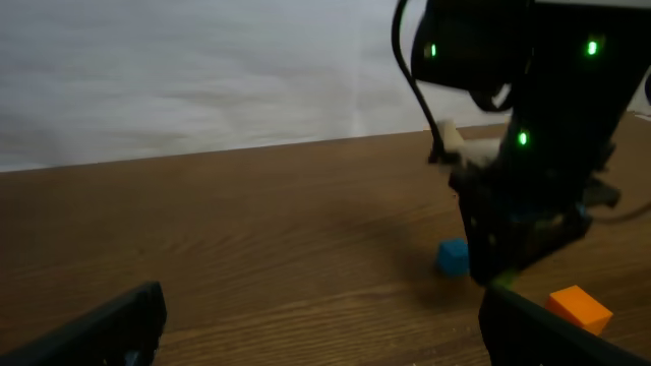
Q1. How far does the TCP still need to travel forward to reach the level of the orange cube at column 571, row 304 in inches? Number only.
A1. 4.2

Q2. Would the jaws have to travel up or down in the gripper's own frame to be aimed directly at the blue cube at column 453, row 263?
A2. down

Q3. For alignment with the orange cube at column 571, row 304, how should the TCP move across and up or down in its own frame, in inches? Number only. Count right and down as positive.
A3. (7.1, 4.3)

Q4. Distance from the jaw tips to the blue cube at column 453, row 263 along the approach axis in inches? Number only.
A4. 8.0

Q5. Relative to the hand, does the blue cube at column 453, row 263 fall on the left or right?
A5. right

